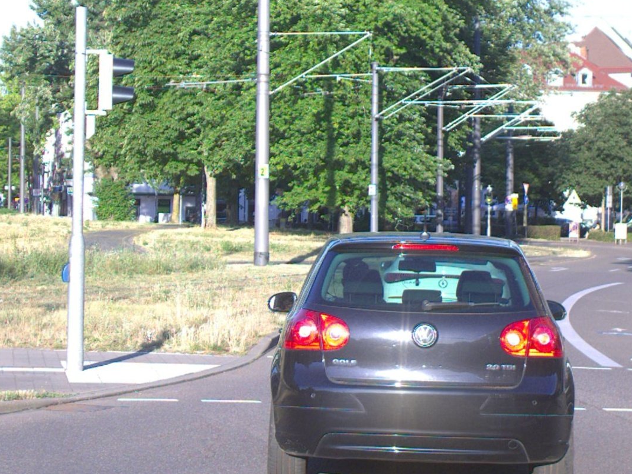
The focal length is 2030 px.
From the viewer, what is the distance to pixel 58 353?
2175 cm

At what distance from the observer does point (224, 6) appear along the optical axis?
79.3 m

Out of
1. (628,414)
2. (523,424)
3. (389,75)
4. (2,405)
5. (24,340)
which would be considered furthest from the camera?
(389,75)

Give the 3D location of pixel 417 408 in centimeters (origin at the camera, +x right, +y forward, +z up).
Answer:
(53, 1064, -89)

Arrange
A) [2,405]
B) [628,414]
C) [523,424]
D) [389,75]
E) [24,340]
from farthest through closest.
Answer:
[389,75], [24,340], [628,414], [2,405], [523,424]

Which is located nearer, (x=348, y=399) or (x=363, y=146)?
(x=348, y=399)

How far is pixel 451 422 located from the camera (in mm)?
10696

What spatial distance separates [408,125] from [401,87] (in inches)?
56.8

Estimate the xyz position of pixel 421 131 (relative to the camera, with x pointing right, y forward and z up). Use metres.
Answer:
(4.08, 78.30, 4.05)

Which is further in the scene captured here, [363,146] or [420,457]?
[363,146]

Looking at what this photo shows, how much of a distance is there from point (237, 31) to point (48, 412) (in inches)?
2545

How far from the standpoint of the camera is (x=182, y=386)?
18.2 m

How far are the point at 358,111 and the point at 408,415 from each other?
67.5 meters

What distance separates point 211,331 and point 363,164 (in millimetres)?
55162

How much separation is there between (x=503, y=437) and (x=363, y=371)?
80cm

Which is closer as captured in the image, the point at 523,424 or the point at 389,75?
the point at 523,424

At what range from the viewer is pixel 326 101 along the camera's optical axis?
78821 millimetres

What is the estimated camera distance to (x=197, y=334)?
23.8 m

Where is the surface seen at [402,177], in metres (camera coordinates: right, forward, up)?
(3.41, 79.68, 2.34)

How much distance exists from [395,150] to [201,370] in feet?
191

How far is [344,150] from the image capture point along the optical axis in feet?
257

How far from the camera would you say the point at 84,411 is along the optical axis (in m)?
15.8

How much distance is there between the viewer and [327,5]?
75133 mm
